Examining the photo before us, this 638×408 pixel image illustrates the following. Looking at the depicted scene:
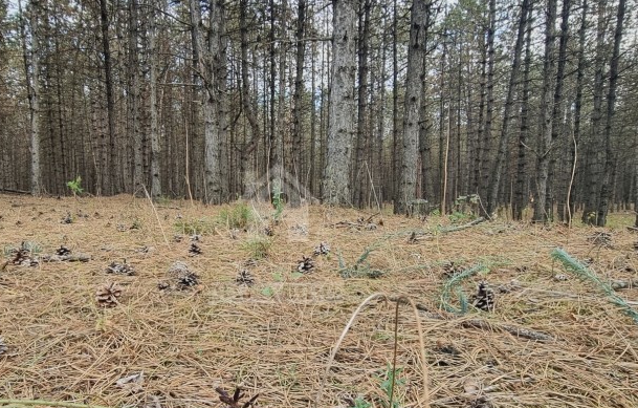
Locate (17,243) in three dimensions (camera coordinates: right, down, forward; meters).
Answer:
(-2.63, 0.35, 2.81)

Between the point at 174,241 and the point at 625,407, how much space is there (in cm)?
324

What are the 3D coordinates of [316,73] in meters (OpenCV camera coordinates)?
(-0.26, -6.42, 18.73)

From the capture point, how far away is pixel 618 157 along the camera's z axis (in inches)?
952

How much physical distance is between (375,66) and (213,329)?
16.3 m

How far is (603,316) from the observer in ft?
5.86

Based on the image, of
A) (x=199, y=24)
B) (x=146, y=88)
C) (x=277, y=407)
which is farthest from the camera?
(x=146, y=88)

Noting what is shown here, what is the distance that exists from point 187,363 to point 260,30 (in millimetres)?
14830

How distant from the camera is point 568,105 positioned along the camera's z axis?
60.6 feet

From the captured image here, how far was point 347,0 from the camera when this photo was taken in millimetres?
6324

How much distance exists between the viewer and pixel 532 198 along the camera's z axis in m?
12.9

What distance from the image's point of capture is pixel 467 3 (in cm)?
1288

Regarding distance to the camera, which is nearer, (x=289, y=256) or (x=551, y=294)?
(x=551, y=294)

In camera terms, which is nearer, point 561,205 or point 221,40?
point 221,40

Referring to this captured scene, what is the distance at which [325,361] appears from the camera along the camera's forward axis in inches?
51.5

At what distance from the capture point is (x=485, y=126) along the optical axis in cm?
1280

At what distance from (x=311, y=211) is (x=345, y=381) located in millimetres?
5453

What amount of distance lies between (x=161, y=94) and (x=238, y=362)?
1584cm

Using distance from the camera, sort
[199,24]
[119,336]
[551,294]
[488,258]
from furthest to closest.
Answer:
[199,24]
[488,258]
[551,294]
[119,336]

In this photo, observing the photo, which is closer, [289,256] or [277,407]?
[277,407]

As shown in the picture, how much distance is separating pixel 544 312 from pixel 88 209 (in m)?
7.59

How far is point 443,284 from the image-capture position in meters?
2.15

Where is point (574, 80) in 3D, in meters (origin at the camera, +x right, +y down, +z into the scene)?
(11.57, -5.55, 18.63)
